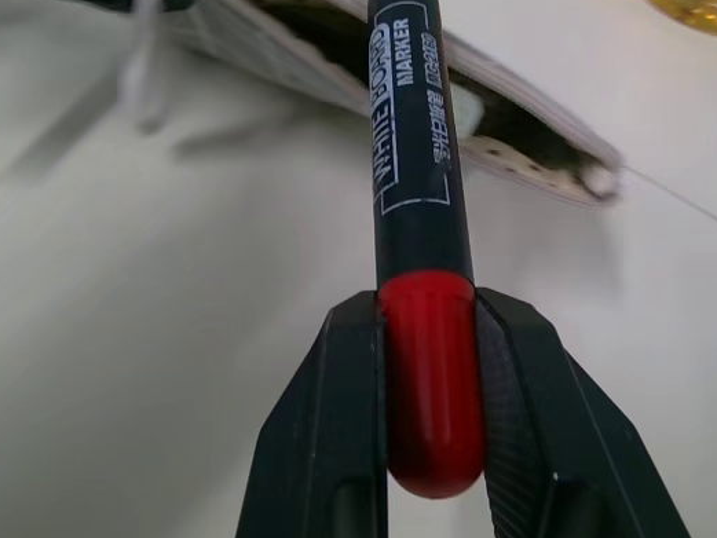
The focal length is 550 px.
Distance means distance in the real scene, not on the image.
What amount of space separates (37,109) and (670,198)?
29.9cm

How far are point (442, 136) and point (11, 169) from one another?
18.7 centimetres

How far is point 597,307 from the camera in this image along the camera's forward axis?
0.221m

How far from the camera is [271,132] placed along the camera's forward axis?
0.245 metres

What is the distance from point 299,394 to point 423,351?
0.066 ft

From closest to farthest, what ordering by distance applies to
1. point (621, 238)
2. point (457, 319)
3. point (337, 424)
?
point (337, 424)
point (457, 319)
point (621, 238)

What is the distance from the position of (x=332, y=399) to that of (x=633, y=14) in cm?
41.8

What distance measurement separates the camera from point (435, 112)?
0.366 ft

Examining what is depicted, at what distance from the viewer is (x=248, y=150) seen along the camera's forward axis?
238 millimetres

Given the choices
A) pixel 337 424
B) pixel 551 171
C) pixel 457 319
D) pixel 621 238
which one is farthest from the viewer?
pixel 621 238

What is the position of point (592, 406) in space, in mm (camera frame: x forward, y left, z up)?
(65, -28, -17)

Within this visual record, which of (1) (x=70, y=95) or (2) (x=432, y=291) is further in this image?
(1) (x=70, y=95)

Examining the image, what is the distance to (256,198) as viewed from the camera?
22.6 cm

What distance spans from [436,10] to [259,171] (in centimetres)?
12.0

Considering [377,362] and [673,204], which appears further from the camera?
[673,204]

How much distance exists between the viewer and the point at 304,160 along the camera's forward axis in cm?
24.0

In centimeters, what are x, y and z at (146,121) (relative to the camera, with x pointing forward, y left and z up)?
(23.7, 9.2, 6.4)

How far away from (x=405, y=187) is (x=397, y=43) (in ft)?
0.137

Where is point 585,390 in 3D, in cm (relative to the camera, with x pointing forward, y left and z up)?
(6.8, -2.9, -1.5)

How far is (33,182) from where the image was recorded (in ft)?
0.703

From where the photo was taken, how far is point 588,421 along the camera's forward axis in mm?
63

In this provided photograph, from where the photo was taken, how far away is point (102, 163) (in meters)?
0.223

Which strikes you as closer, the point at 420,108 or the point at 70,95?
the point at 420,108
